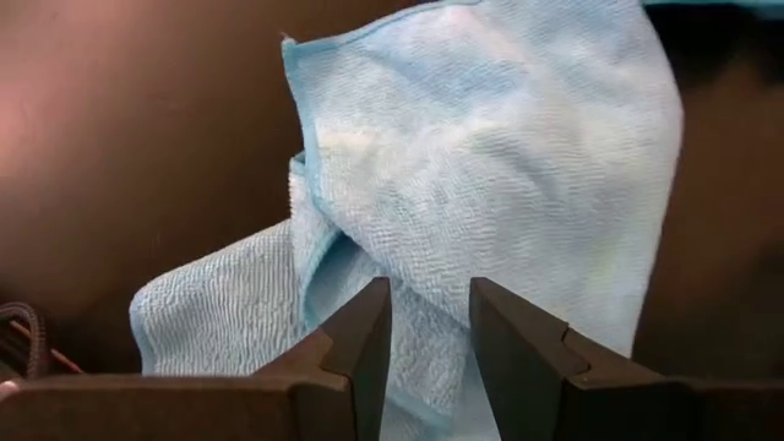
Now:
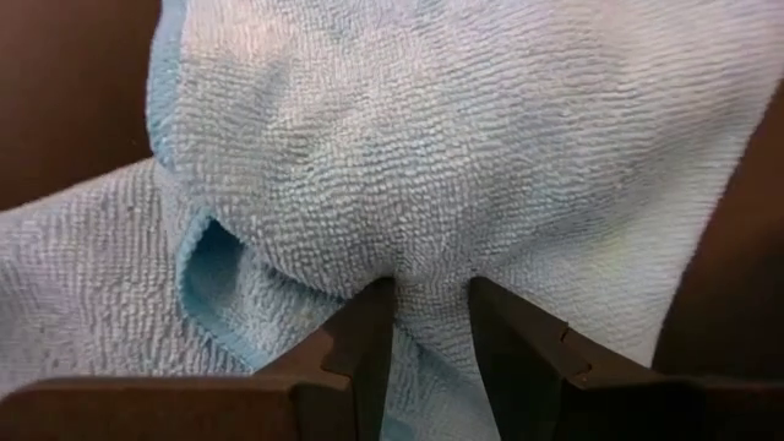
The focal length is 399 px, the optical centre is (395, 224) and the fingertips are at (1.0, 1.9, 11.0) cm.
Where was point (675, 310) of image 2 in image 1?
[642, 312]
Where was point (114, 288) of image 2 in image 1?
[254, 306]
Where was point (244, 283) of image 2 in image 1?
[342, 297]
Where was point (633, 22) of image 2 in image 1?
[580, 117]
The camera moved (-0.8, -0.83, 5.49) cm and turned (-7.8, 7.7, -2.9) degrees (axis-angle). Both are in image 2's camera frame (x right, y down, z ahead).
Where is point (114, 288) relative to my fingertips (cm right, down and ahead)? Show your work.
In image 1: (254, 306)
Lens distortion: small
With the camera's turn undone = (254, 306) rotated by (7.8, -7.7, 2.9) degrees = (191, 245)
Disparity in x = 191 − 114 = 77 px
Pixels from centre = 191 − 395 = -204 px
Depth = (focal length × move right − pixels from centre × move ahead) ÷ disparity = (399 × (-0.8) − (-204) × 5.49) ÷ 77 = (-319.2 − (-1119.96)) ÷ 77 = 800.76 ÷ 77 = 10.4 cm
Right of the camera = (x − centre x) × depth ÷ focal length = (114 − 395) × 10.4 ÷ 399 = -7.3 cm
Down from the camera = (y − centre y) × depth ÷ focal length = (288 − 224) × 10.4 ÷ 399 = 1.7 cm
Offset = (right, down, depth) − fingertips = (-7.3, 1.7, 10.4) − (1.0, 1.9, 11.0) = (-8.3, -0.2, -0.6) cm
Between the fingers? no
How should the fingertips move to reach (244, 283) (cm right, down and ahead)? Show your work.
In image 1: (342, 297)
Lens distortion: small
With the camera's turn undone = (342, 297) rotated by (7.8, -7.7, 2.9) degrees = (285, 239)
Disparity in y = 239 − 283 = -44 px
Pixels from centre = 239 − 224 = 15 px
Depth = (focal length × move down − pixels from centre × move ahead) ÷ disparity = (399 × (-0.83) − 15 × 5.49) ÷ (-44) = (-331.17 − 82.35) ÷ (-44) = -413.52 ÷ (-44) = 9.4 cm
Right of the camera = (x − centre x) × depth ÷ focal length = (244 − 395) × 9.4 ÷ 399 = -3.6 cm
Down from the camera = (y − centre y) × depth ÷ focal length = (283 − 224) × 9.4 ÷ 399 = 1.4 cm
Offset = (right, down, depth) − fingertips = (-3.6, 1.4, 9.4) − (1.0, 1.9, 11.0) = (-4.6, -0.5, -1.6) cm
Between the fingers? maybe
